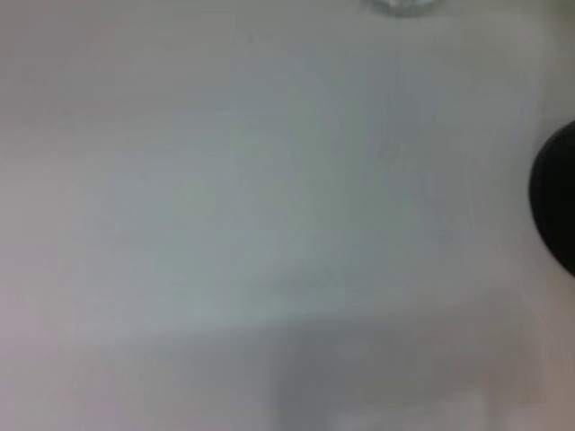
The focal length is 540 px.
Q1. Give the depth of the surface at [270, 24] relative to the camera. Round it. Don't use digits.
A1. Twenty-three centimetres

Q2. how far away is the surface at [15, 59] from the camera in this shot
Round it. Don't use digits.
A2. Twenty-one centimetres

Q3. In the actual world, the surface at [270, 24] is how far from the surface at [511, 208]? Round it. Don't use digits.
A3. Thirteen centimetres

